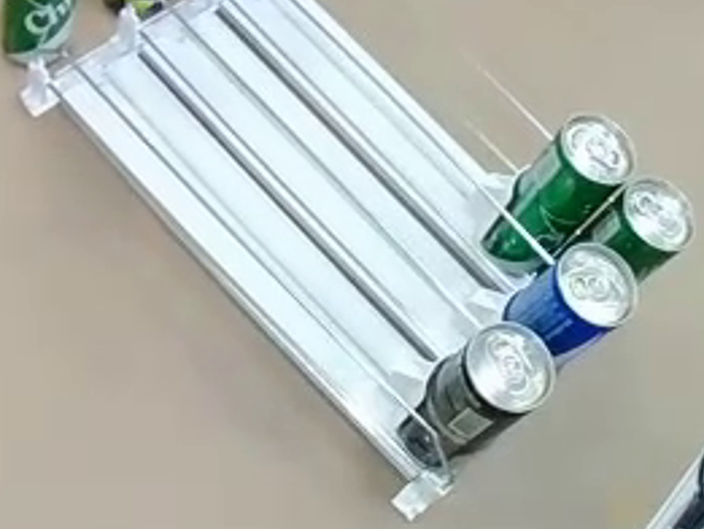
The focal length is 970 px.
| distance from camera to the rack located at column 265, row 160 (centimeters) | 67.5 |
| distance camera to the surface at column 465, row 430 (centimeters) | 53.6 |
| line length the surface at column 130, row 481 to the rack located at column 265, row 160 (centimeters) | 24.0 |
